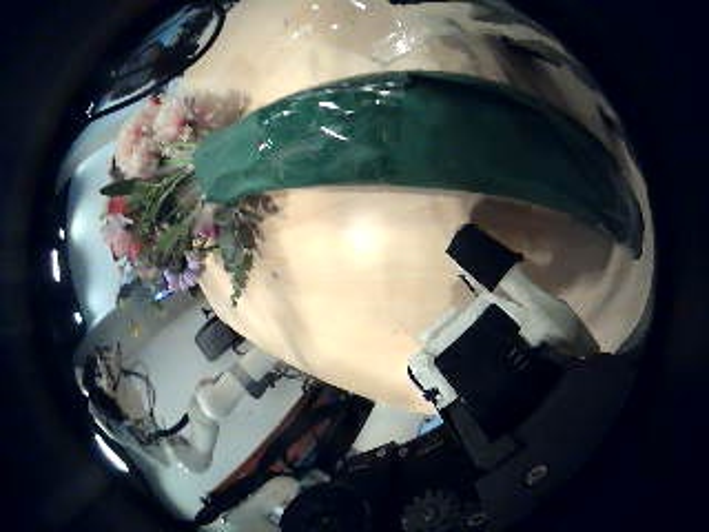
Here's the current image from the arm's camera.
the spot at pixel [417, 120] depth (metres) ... 0.03
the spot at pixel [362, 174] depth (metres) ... 0.05
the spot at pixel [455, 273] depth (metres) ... 0.08
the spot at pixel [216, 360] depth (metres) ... 1.58
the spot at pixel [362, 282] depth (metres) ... 0.11
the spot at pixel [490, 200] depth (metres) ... 0.06
